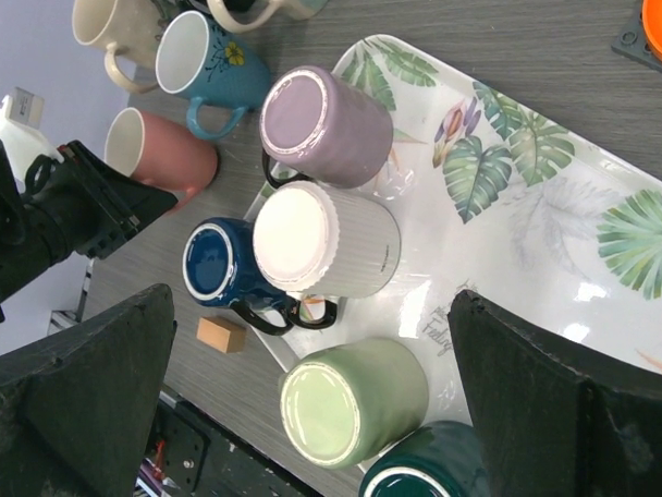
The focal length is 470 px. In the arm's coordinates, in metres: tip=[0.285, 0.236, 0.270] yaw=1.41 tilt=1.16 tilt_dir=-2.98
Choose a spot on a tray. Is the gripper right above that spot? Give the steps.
Tray: pixel (551, 230)
Going straight down, the gripper lands at: (512, 315)
Offset right in the image ≈ 0.032 m
Offset up in the image ≈ 0.060 m
Image right, in the arm's axes = (cos(yaw), sin(yaw)) = (cos(1.41), sin(1.41)) = (0.160, 0.987)
Image up, in the arm's axes = (-sin(yaw), cos(yaw)) = (-0.987, 0.160)
Move = offset right × image right + offset up × image up = 0.032 × (0.160, 0.987) + 0.060 × (-0.987, 0.160) = (-0.054, 0.041) m
Target = tip + move = (0.285, 0.236) + (-0.054, 0.041) = (0.231, 0.277) m
Distance to move = √((-0.054)² + 0.041²) = 0.068 m
Lined up (within 0.02 m)? 0.068 ≥ 0.02, so no
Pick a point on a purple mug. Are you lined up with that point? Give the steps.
Purple mug: pixel (327, 125)
Going straight down, the gripper lands at: (512, 315)
Offset right in the image ≈ -0.103 m
Offset up in the image ≈ 0.143 m
Image right, in the arm's axes = (cos(yaw), sin(yaw)) = (cos(1.41), sin(1.41)) = (0.160, 0.987)
Image up, in the arm's axes = (-sin(yaw), cos(yaw)) = (-0.987, 0.160)
Move = offset right × image right + offset up × image up = -0.103 × (0.160, 0.987) + 0.143 × (-0.987, 0.160) = (-0.158, -0.079) m
Target = tip + move = (0.285, 0.236) + (-0.158, -0.079) = (0.127, 0.157) m
Distance to move = √((-0.158)² + (-0.079)²) = 0.177 m
Lined up (within 0.02 m)? 0.177 ≥ 0.02, so no
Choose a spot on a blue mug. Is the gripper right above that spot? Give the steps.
Blue mug: pixel (211, 72)
Going straight down, the gripper lands at: (512, 315)
Offset right in the image ≈ -0.233 m
Offset up in the image ≈ 0.231 m
Image right, in the arm's axes = (cos(yaw), sin(yaw)) = (cos(1.41), sin(1.41)) = (0.160, 0.987)
Image up, in the arm's axes = (-sin(yaw), cos(yaw)) = (-0.987, 0.160)
Move = offset right × image right + offset up × image up = -0.233 × (0.160, 0.987) + 0.231 × (-0.987, 0.160) = (-0.265, -0.193) m
Target = tip + move = (0.285, 0.236) + (-0.265, -0.193) = (0.020, 0.043) m
Distance to move = √((-0.265)² + (-0.193)²) = 0.328 m
Lined up (within 0.02 m)? 0.328 ≥ 0.02, so no
